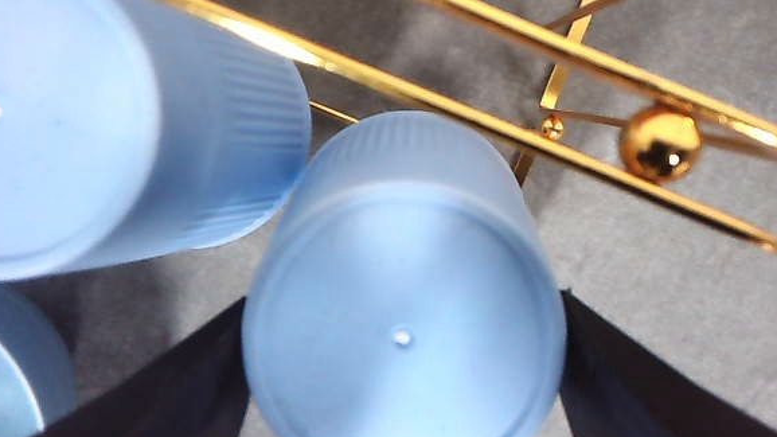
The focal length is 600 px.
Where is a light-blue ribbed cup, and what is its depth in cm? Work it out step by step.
Pixel: (405, 326)
Edge pixels: (269, 248), (560, 375)
Span in the image = sqrt((560 - 269)^2 + (375 - 248)^2) = 318 px
Actual span ≈ 5.3 cm
Distance from the camera = focal length * actual span / span in the image = 600 * 5.3 / 318 = 10.0 cm
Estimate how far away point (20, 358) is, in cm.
20.2
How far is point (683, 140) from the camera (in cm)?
12.5
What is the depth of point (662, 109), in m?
0.131
